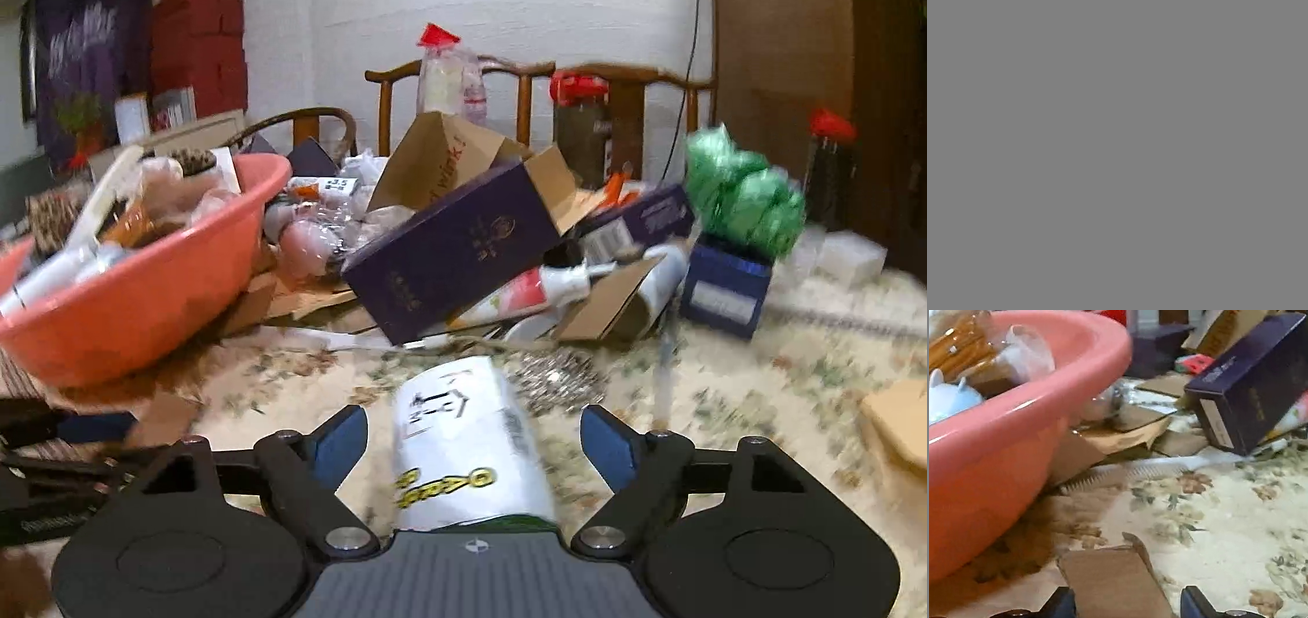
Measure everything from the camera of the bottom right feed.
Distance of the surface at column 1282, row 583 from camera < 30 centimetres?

yes

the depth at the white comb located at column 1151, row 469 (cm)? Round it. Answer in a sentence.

In camera coordinates, the white comb located at column 1151, row 469 has a depth of 27 centimetres.

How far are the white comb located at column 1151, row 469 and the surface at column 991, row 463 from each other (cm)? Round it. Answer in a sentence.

The straight-line distance between the white comb located at column 1151, row 469 and the surface at column 991, row 463 is 15 centimetres.

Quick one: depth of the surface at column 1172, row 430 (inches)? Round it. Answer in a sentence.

Seen from the camera, the surface at column 1172, row 430 lies at a depth of 13 inches.

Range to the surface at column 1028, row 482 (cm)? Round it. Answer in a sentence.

Seen from the camera, the surface at column 1028, row 482 lies at a depth of 17 centimetres.

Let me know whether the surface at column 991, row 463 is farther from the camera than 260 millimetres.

no

